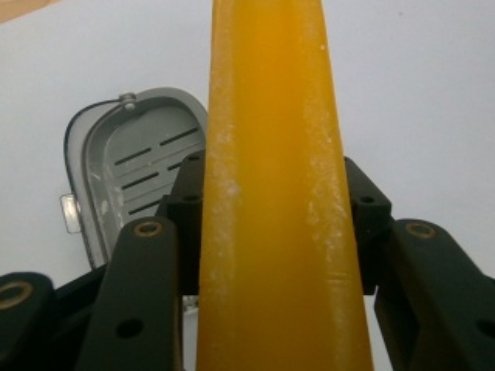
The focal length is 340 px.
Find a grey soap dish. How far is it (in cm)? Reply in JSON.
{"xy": [135, 133], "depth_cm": 20.7}
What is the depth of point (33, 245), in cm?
22.0
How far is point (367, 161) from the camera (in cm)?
24.4
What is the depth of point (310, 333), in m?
0.065
